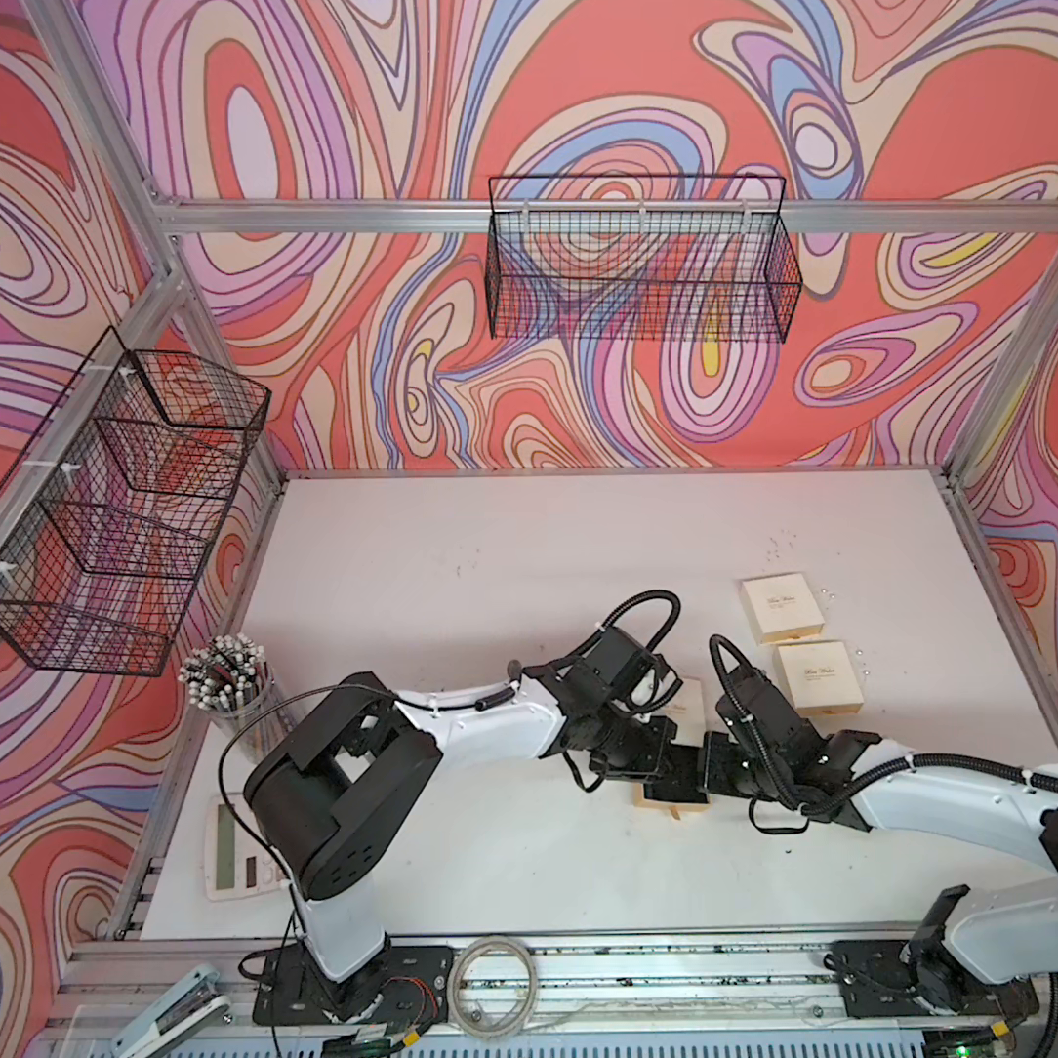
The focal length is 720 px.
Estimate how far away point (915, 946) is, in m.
0.68
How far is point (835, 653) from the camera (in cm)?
97.1
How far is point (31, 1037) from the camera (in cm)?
71.0
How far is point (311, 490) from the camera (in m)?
1.23
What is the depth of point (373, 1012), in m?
0.73
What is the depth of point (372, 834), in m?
0.46
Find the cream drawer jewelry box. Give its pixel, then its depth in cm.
(783, 606), 101.6 cm
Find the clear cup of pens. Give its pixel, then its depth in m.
(232, 678), 0.775 m
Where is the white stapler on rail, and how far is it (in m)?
(200, 1002), 0.712 m
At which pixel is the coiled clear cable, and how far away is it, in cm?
(492, 941), 75.6 cm
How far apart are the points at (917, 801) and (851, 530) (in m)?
0.65
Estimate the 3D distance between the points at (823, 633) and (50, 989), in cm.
98.7
